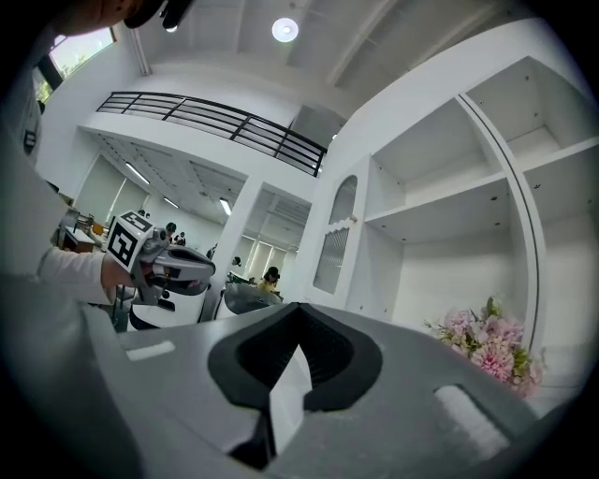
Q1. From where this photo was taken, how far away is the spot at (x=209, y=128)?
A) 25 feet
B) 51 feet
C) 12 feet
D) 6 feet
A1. D) 6 feet

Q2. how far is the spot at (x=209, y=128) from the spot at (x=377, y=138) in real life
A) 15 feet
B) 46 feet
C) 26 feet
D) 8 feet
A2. D) 8 feet

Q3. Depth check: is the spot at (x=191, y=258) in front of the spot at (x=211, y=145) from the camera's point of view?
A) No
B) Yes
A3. B) Yes

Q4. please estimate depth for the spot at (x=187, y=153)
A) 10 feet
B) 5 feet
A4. B) 5 feet

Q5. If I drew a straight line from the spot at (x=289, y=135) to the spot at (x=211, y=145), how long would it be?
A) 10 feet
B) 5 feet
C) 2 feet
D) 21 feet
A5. B) 5 feet

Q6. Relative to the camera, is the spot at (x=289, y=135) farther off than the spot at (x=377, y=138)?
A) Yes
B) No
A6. A) Yes

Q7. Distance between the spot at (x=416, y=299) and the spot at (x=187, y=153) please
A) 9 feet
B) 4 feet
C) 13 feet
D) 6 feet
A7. A) 9 feet

